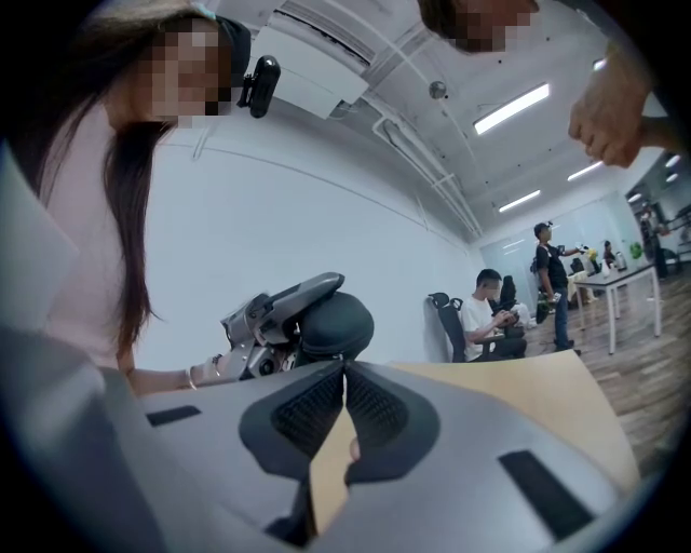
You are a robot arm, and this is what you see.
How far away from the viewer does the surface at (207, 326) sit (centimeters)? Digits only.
52
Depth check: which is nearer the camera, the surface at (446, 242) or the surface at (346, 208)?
surface at (346, 208)
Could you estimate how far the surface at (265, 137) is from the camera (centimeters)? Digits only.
93
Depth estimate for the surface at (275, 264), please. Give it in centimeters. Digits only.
78
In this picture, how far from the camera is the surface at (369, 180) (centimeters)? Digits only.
159
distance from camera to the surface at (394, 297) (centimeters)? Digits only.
125
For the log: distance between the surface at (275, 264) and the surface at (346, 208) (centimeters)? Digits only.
73
